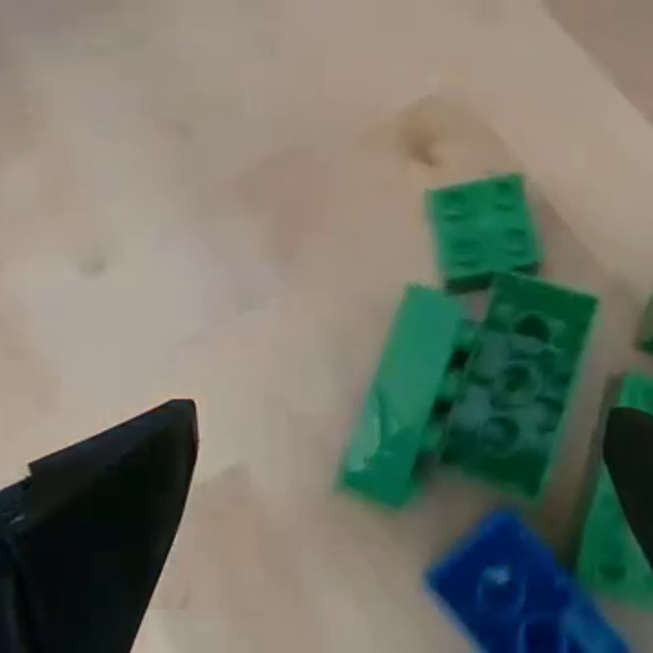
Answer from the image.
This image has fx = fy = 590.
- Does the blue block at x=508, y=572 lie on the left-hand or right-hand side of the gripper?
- Should be right.
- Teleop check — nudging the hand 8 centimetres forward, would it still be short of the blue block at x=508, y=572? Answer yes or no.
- no
